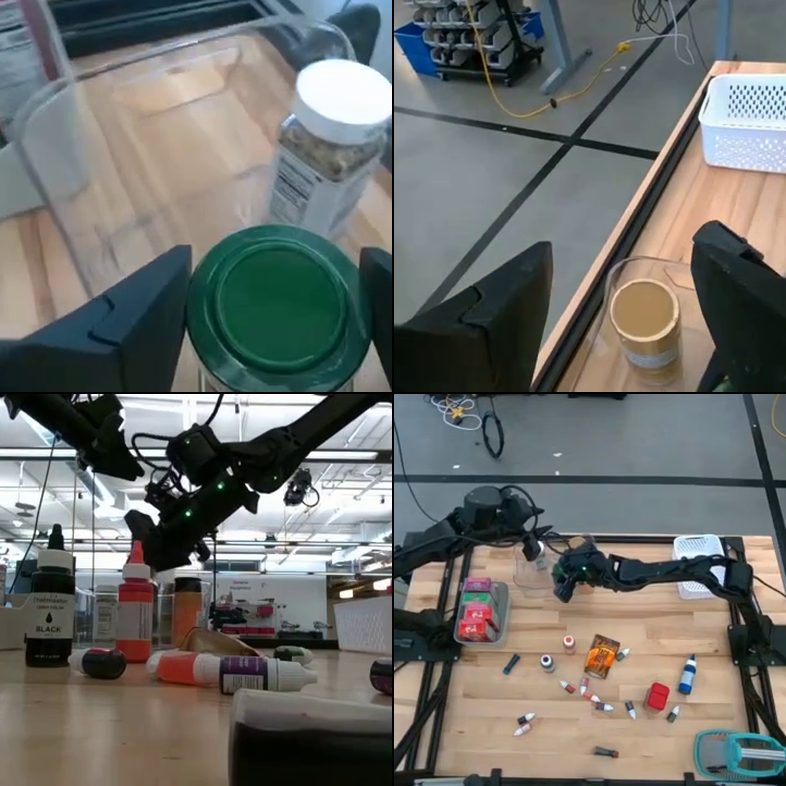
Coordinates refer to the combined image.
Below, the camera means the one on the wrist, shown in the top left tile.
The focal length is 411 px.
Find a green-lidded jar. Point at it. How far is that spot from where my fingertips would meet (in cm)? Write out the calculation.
Where the fingertips would meet: at (285, 261), depth ≈ 10.9 cm
Green-lidded jar: at (279, 301), depth ≈ 9.3 cm
Ahead = object depth - fingertip depth = 9.3 - 10.9 = -1.6 cm
Right of the fingertips ≈ -0.3 cm
Down from the fingertips ≈ 0.7 cm
Distance = √(ahead² + right² + down²) = √((-1.6)² + (-0.3)² + 0.7²) = 1.8 cm
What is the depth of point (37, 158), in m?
0.231
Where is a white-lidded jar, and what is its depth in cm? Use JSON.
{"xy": [331, 145], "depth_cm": 17.2}
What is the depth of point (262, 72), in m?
0.372
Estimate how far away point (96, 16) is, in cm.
38.9
